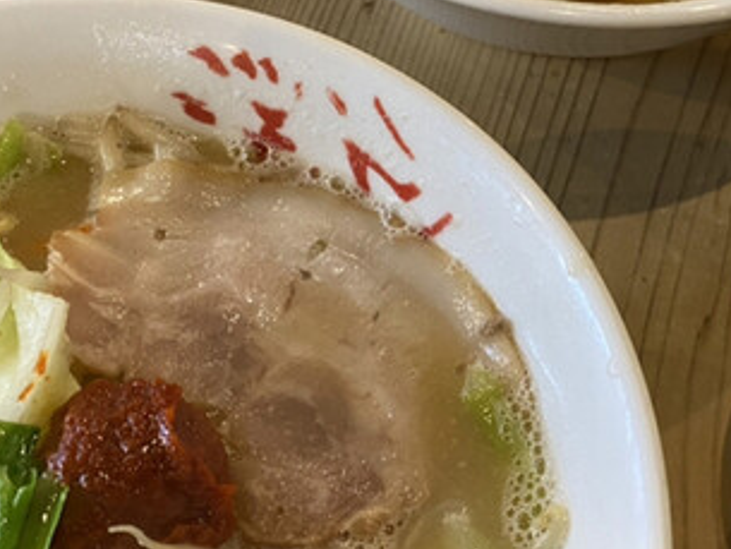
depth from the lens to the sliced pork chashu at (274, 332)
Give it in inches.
13.6 in
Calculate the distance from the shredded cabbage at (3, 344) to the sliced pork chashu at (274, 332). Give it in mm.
56 mm
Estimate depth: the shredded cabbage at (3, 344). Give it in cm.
32.8 cm
